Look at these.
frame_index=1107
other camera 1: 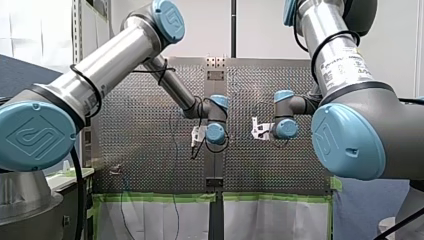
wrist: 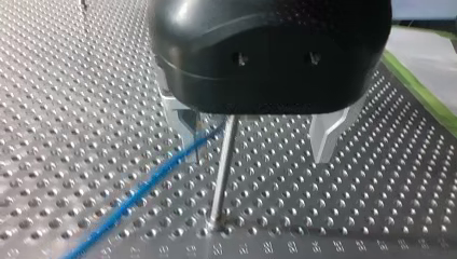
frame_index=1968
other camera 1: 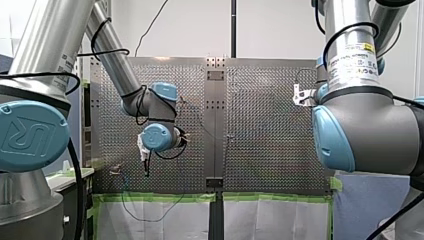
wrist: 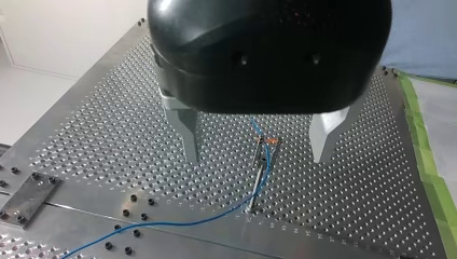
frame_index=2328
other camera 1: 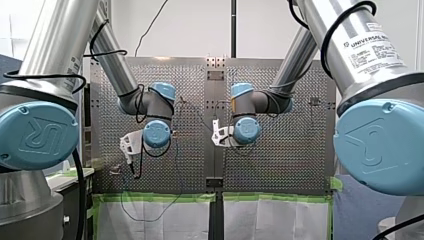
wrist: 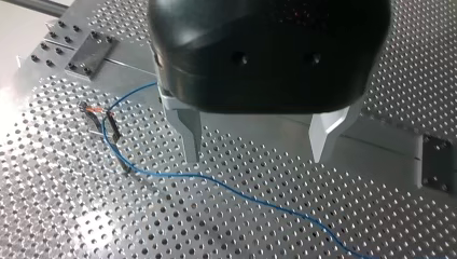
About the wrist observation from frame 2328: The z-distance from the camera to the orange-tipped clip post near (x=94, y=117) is 374 millimeters.
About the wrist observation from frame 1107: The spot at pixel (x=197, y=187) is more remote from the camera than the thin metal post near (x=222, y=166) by 66 millimeters.
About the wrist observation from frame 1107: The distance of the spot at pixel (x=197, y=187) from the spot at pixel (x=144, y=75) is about 208 millimeters.
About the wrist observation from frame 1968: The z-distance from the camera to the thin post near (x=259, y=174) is 505 millimeters.
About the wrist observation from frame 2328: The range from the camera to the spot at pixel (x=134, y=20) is 644 millimeters.
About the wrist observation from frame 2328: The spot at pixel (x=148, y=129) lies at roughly 536 millimeters from the camera.
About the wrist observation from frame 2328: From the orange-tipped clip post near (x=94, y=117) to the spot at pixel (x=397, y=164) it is 466 millimeters.
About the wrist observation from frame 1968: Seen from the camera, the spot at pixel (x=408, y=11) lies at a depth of 1035 millimeters.
